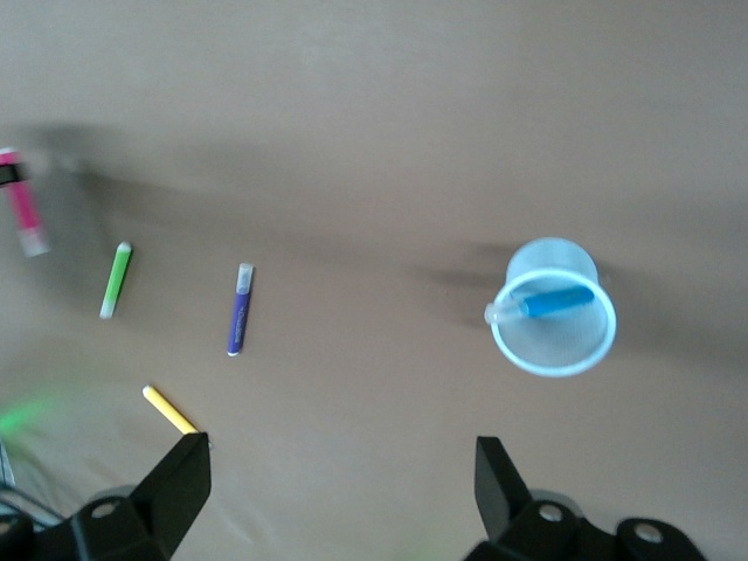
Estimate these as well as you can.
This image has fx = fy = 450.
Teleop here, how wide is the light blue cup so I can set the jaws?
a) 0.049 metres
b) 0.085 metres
b)
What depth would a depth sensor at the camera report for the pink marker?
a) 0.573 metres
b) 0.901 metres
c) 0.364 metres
a)
